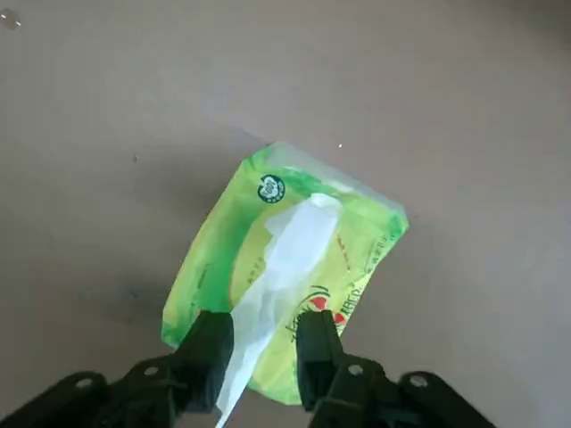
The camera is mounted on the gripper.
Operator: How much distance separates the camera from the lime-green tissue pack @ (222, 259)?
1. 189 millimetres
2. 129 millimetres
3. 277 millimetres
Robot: 1
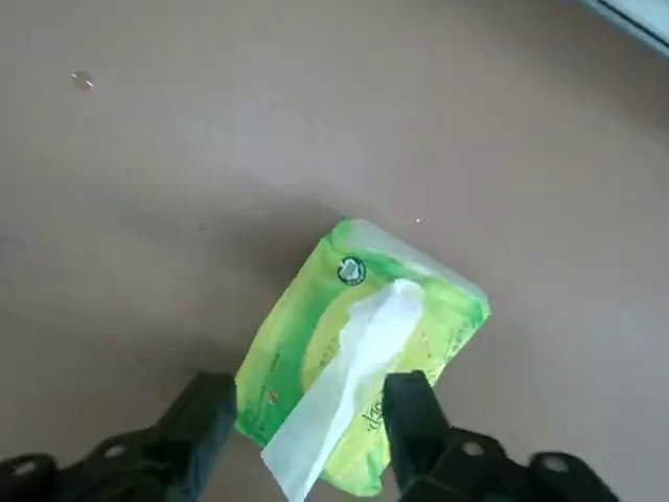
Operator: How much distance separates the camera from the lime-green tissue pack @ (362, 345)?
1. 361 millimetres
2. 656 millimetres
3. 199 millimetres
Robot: 3
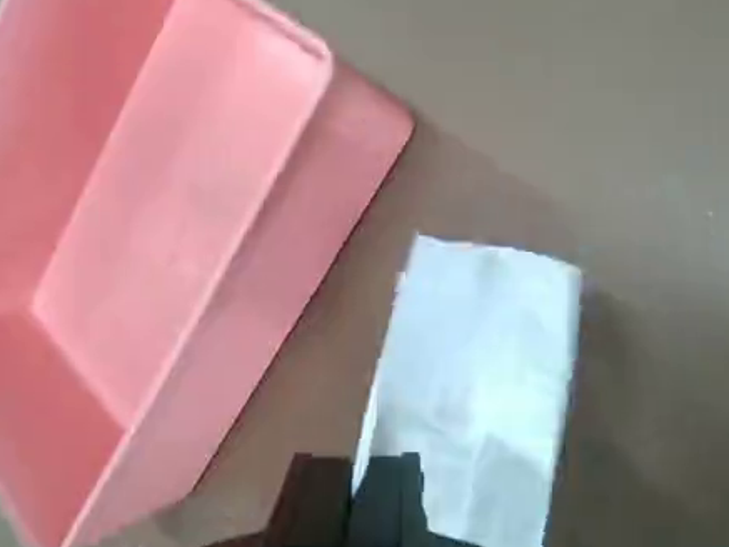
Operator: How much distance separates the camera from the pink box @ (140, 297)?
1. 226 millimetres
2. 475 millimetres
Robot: 2
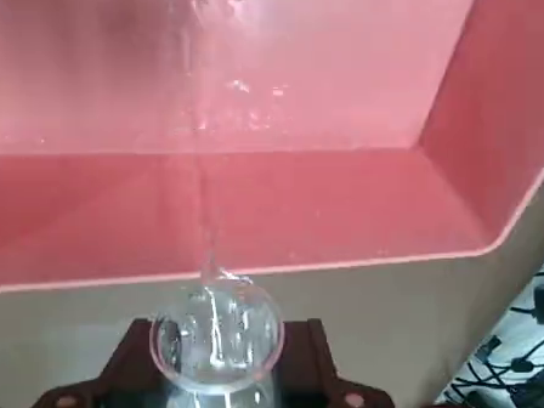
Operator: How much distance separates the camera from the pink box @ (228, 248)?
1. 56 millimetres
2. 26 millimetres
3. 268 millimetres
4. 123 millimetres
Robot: 3
